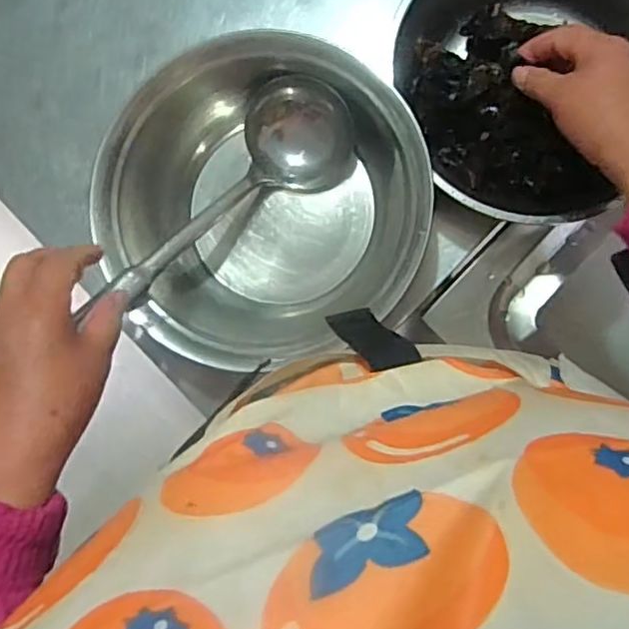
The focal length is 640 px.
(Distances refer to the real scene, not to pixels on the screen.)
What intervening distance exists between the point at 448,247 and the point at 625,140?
0.231 m

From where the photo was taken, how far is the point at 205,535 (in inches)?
9.89

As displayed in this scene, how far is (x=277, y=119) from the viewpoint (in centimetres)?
55.5

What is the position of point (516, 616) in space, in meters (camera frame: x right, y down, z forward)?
(0.057, 0.081, 0.183)

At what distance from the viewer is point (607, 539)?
20.1 centimetres

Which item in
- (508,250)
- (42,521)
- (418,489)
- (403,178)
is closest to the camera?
(418,489)

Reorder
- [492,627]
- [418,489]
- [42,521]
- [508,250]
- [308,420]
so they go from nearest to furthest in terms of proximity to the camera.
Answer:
1. [492,627]
2. [418,489]
3. [308,420]
4. [42,521]
5. [508,250]

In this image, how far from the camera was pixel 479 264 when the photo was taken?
0.580 m

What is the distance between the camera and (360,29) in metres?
0.581

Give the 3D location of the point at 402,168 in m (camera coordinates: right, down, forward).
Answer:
(0.074, -0.123, 0.511)

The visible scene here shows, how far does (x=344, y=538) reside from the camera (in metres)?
0.228

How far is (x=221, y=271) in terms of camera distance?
0.608 m

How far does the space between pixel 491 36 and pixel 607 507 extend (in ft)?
1.510

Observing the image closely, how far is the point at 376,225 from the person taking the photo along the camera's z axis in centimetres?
57.7

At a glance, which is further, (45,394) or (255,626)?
(45,394)

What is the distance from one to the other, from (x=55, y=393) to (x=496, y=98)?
401mm

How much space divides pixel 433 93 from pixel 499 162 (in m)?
0.084

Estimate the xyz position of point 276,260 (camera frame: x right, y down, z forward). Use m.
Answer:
(-0.033, -0.055, 0.604)

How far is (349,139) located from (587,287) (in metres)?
0.266

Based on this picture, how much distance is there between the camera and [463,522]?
214mm

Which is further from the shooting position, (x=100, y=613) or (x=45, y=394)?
(x=45, y=394)

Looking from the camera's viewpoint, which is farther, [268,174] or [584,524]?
[268,174]

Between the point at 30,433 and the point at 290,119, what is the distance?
315 mm
